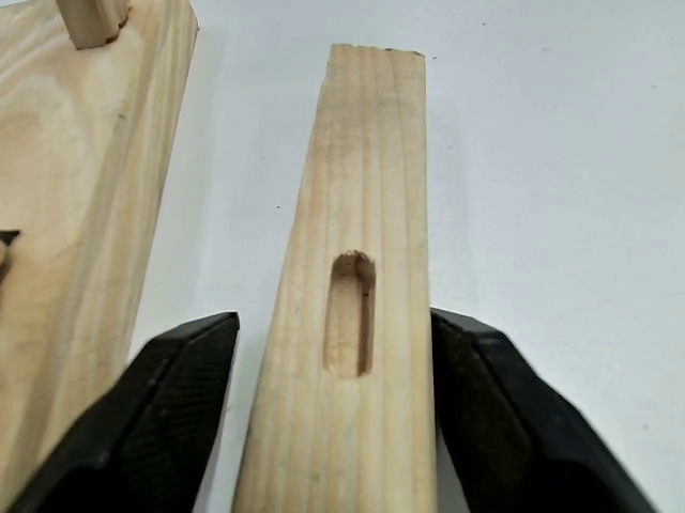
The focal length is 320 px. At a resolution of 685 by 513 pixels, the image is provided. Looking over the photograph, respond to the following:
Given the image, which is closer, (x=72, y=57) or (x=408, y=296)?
(x=408, y=296)

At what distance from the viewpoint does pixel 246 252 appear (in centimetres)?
11.9

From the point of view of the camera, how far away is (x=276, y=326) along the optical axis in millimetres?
77

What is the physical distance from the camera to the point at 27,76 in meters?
0.127

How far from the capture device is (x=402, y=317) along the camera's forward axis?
0.078 m

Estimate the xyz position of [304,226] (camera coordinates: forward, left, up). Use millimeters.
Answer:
(89, 10, 15)

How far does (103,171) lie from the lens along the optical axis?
0.102 metres

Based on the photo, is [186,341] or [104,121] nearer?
[186,341]

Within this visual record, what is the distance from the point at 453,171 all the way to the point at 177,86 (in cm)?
12.9

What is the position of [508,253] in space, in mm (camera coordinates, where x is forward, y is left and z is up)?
(112, -58, 9)

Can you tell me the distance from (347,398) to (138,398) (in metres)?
0.040

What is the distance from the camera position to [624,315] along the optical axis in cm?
10.0

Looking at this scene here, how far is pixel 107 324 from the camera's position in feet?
0.317

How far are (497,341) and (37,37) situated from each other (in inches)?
8.46

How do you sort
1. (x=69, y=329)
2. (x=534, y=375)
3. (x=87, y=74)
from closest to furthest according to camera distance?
(x=534, y=375) → (x=69, y=329) → (x=87, y=74)

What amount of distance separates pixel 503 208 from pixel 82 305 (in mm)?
138

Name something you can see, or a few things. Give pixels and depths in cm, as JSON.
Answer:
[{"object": "loose leg", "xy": [364, 159], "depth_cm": 10.0}]

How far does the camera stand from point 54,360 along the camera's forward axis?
8.0cm
